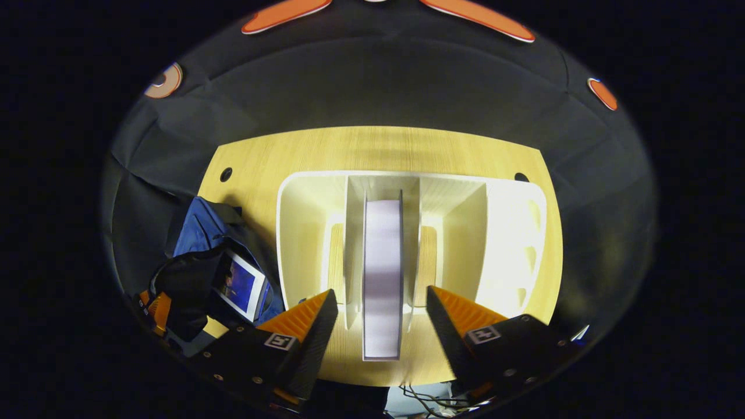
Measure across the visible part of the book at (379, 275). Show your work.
Physical size ≈ 2.9 cm
Edge pixels: (363, 275), (403, 275)
Apparent size = 403 − 363 = 40 px
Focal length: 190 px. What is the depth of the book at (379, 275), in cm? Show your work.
Distance = focal length × physical size ÷ apparent size = 190 × 2.9 ÷ 40 = 13.8 cm
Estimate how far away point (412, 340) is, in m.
0.307
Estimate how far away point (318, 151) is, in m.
0.427
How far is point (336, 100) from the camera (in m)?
0.305
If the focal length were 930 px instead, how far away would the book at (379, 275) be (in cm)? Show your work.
Distance = focal length × physical size ÷ apparent size = 930 × 2.9 ÷ 40 = 67.4 cm
